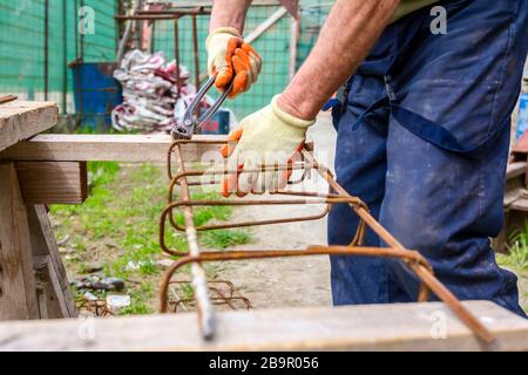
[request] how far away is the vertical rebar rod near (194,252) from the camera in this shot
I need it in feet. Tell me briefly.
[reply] 5.8 ft.
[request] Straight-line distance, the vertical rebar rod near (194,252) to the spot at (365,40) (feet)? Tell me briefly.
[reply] Approximately 2.6 ft.
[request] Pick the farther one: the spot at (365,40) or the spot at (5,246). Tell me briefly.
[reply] It would be the spot at (5,246).
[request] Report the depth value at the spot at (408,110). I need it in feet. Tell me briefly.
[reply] About 8.0 ft from the camera.
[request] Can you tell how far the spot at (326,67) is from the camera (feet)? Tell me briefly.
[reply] Roughly 7.5 ft from the viewpoint.
